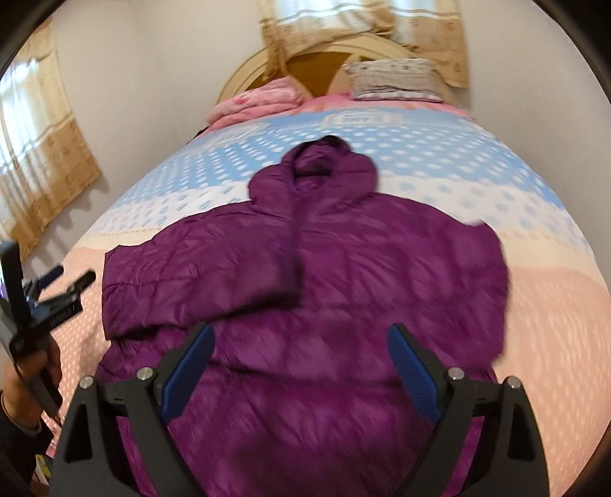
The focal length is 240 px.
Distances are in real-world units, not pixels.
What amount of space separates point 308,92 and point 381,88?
1.929 ft

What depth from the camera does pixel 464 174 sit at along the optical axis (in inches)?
14.60

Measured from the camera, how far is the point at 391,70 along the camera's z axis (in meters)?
0.99

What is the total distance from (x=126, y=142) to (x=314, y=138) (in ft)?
5.92

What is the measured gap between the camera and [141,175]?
1.65 m

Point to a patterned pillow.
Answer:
(393,80)

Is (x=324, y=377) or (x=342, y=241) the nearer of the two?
(x=324, y=377)

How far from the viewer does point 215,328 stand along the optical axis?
20.4cm

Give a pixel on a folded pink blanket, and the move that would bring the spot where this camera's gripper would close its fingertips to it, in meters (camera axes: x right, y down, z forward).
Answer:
[260, 99], offset (-0.225, -0.982, 0.998)

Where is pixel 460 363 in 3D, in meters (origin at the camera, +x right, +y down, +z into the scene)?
(0.129, 0.081, 0.141)

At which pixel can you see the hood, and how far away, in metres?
[325, 168], 0.413 metres

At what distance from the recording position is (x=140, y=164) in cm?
160.5

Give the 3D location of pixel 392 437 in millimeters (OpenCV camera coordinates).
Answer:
(68, 127, 123)

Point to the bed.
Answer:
(554, 306)

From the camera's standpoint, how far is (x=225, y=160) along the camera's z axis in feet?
2.24

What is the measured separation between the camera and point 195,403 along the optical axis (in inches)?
6.39

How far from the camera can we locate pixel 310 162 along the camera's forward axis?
417 millimetres

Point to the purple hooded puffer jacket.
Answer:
(306, 275)

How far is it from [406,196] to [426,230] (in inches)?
4.61

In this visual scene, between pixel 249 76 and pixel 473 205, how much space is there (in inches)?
71.97

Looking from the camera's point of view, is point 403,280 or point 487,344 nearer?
point 487,344

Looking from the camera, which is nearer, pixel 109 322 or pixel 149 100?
pixel 109 322

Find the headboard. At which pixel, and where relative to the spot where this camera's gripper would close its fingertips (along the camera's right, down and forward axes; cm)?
(252, 73), offset (-35.1, -147.2, 121.1)
